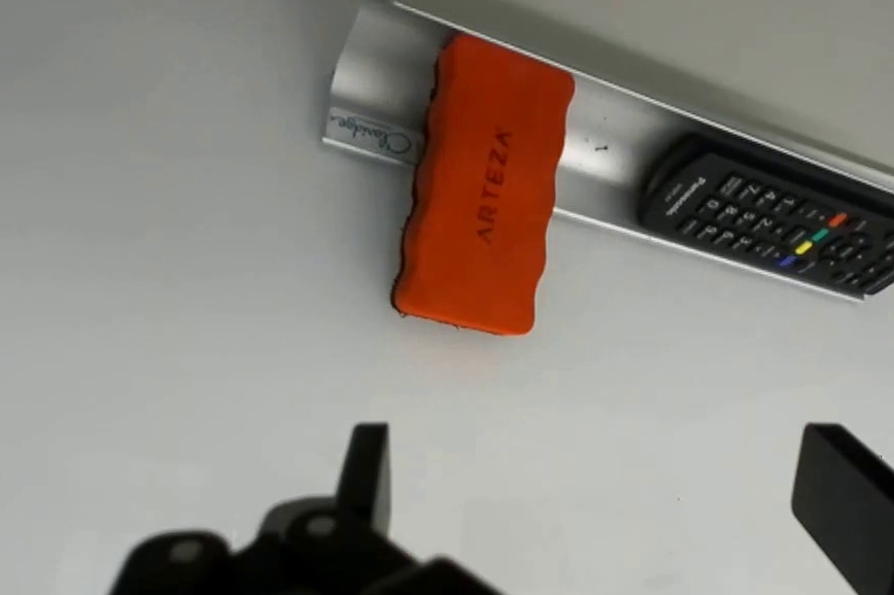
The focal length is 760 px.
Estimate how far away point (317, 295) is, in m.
0.32
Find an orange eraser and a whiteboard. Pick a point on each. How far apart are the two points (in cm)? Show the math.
Orange eraser: at (485, 186), depth ≈ 29.2 cm
Whiteboard: at (92, 353), depth ≈ 28.4 cm
Gap in the image plane ≈ 16.2 cm
Depth gap = 29.2 - 28.4 = 0.8 cm
Total distance = sqrt(gap in the image plane^2 + depth gap^2) = sqrt(16.2^2 + 0.8^2) = 16.2 cm
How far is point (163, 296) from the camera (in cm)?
29.5
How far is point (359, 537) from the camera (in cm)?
11.3
